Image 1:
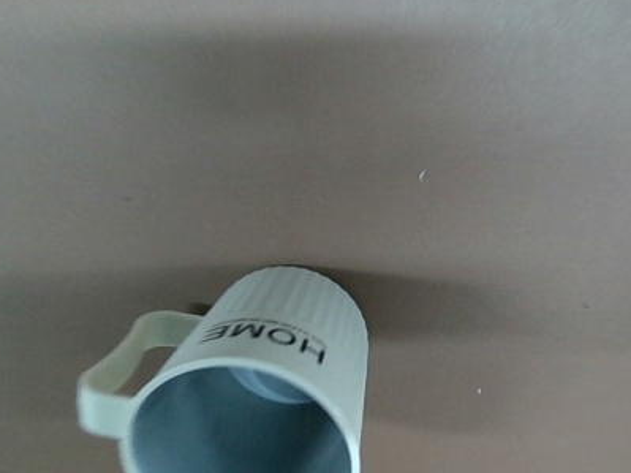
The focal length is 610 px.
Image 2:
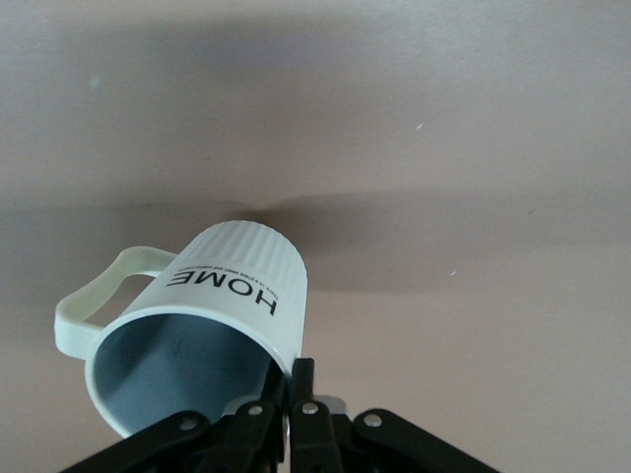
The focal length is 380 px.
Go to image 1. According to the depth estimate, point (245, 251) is 11.5 inches from the camera.
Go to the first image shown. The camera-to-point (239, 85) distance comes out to 10.6 inches.
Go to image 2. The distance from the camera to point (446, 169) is 9.4 inches.
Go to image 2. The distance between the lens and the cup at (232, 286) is 6.0 inches.
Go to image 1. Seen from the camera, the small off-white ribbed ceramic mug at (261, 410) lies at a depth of 11.9 inches.
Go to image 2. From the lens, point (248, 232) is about 7.8 inches away.
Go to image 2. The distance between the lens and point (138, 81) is 8.7 inches.
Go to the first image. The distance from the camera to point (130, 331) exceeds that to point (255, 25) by 2.1 inches.
